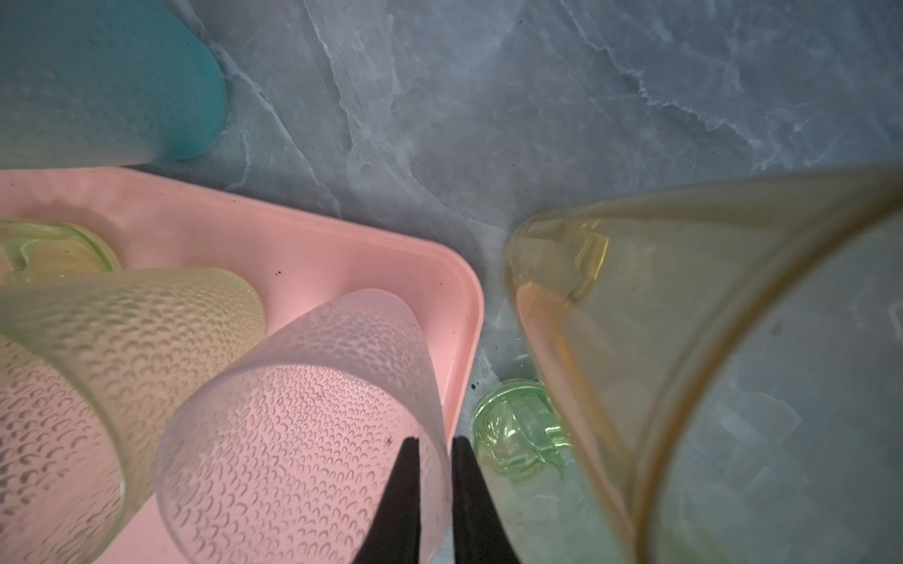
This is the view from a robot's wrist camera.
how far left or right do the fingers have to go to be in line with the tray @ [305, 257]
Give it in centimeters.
Left: 7.4 cm
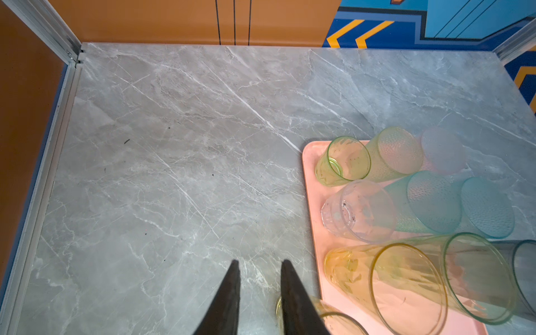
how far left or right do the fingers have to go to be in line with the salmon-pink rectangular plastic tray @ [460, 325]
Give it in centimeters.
Right: 33.3 cm
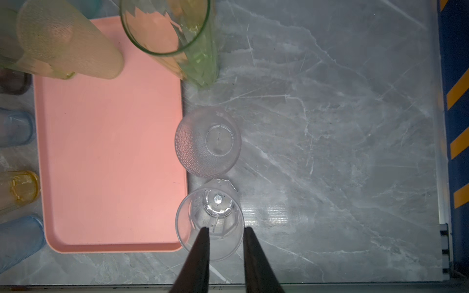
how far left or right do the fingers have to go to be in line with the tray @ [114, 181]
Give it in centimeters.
Left: 20.9 cm
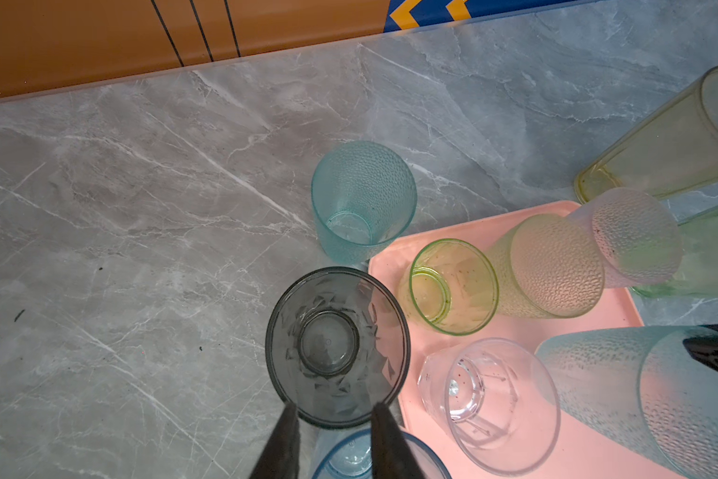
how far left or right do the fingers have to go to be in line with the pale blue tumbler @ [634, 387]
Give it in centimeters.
Right: 17.4 cm
